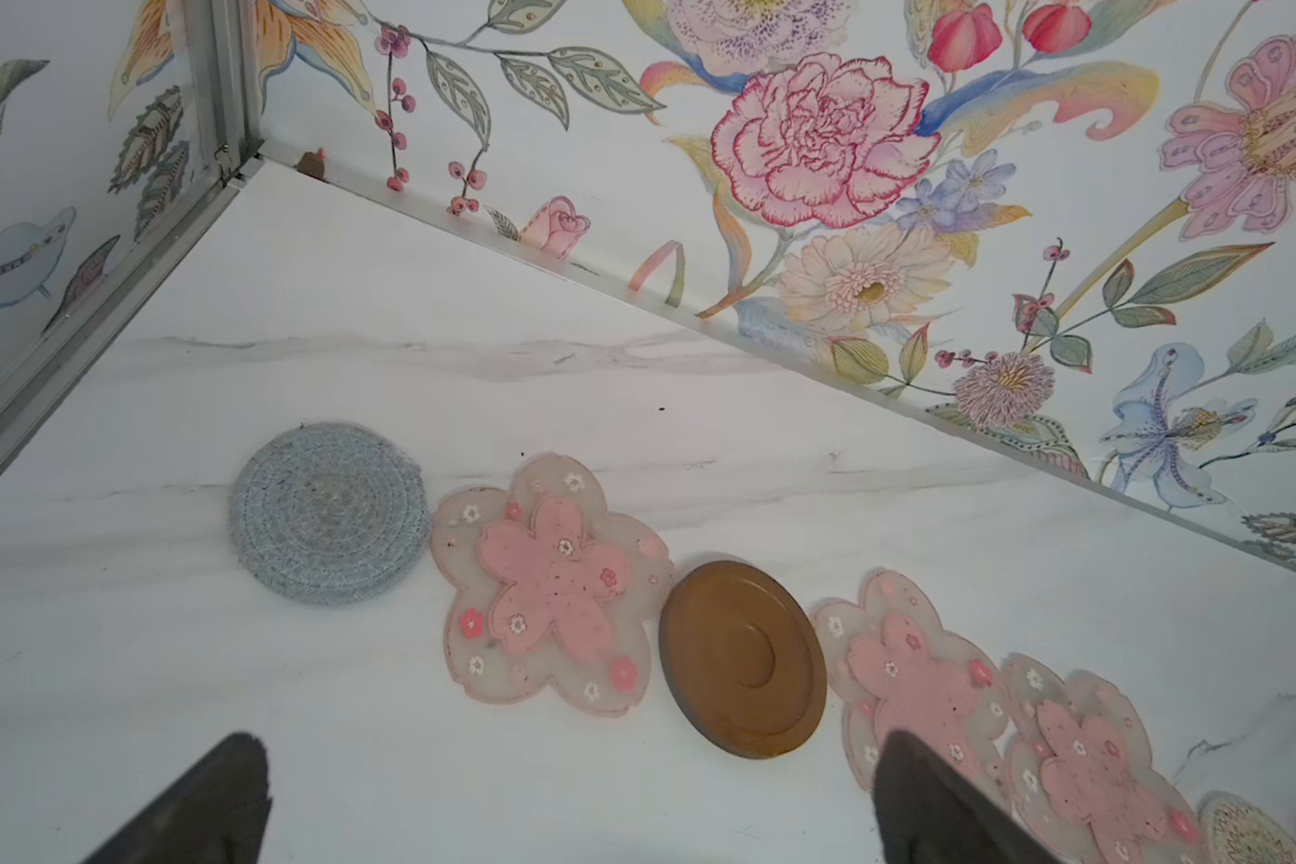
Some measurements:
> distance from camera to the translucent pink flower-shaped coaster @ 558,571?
It's about 38.6 centimeters away.
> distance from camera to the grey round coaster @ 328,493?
It's about 36.5 centimeters away.
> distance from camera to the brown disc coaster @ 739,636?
It's about 39.1 centimeters away.
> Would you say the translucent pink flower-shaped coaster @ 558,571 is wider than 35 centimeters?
no
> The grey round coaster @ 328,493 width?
Roughly 10.8 centimeters.
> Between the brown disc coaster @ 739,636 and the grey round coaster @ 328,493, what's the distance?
Estimated: 26.2 centimeters.
